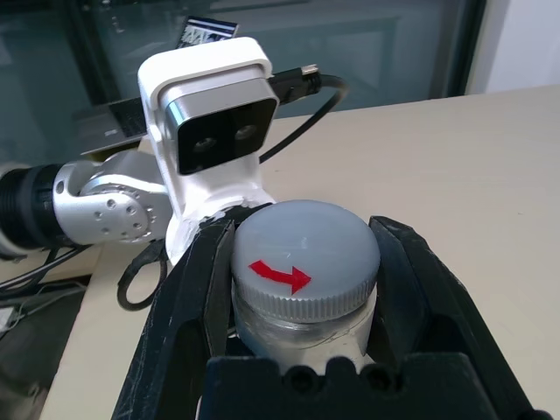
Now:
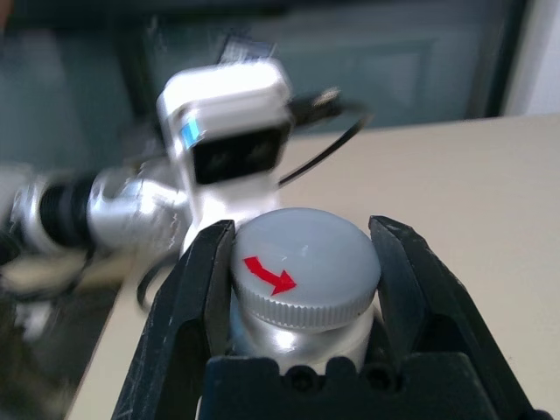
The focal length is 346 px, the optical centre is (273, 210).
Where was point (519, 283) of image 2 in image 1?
[489, 253]
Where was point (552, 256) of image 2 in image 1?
[517, 226]
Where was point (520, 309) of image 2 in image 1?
[491, 278]
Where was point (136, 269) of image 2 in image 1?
[105, 263]
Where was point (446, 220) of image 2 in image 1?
[418, 196]
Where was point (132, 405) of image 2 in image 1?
on the gripper
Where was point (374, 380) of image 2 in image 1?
on the gripper
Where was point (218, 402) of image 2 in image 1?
on the gripper
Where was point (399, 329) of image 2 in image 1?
on the gripper
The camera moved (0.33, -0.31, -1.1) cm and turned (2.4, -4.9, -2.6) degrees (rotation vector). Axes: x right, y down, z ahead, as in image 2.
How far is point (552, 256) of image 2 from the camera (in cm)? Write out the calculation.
Same point in image 1: (517, 226)
Lens distortion: too large to triangulate
Depth ≈ 37.9 cm
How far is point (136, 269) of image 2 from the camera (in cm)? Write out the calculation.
Same point in image 1: (105, 263)
Lens distortion: small
With the camera's turn undone = (105, 263) rotated by (-2.4, 4.9, 2.6) degrees = (137, 269)
Disparity in x = 137 - 136 = 1 px, too small to triangulate
Depth ≈ 41.2 cm
